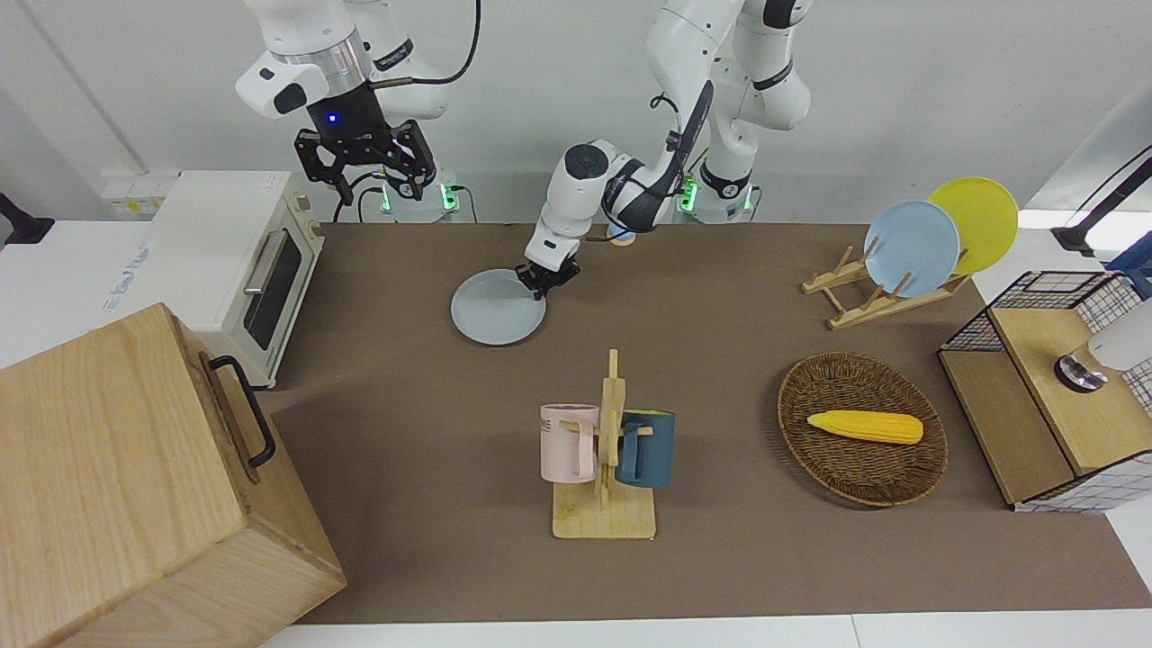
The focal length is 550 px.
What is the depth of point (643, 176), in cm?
89.9
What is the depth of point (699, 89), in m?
0.846
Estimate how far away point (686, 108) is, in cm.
85.6
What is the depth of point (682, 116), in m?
0.861
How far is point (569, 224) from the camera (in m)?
0.903
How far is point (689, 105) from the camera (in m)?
0.854
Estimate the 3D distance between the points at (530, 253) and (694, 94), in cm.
35.7
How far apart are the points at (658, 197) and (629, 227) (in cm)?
6.9
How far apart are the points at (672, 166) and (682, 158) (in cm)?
2.0
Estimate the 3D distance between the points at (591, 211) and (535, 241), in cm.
11.2
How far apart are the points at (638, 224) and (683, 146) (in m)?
0.141
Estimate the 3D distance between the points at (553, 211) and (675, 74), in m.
0.278
